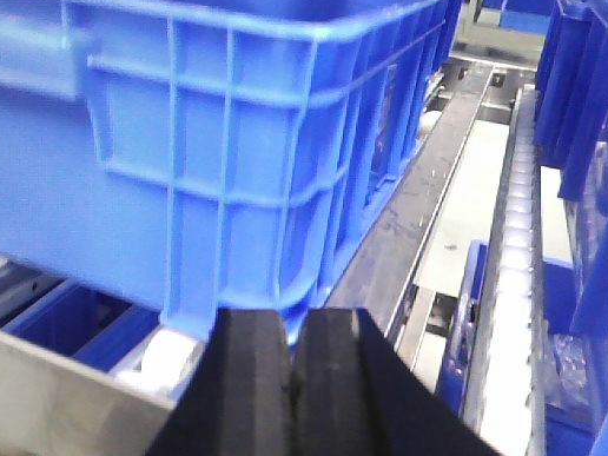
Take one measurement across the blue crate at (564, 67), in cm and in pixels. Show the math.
True size ≈ 17.0 cm
Edges: (544, 163), (579, 0)
Size in the image = √((579 − 544)² + (163 − 0)²) = 167 px
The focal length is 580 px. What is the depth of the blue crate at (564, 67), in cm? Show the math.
Distance = focal length × true size / size in the image = 580 × 17.0 / 167 = 59.0 cm
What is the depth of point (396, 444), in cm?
7.1
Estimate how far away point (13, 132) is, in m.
0.300
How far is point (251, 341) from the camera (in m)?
0.100
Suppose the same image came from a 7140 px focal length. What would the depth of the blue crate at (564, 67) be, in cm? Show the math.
Distance = focal length × true size / size in the image = 7140 × 17.0 / 167 = 726.8 cm
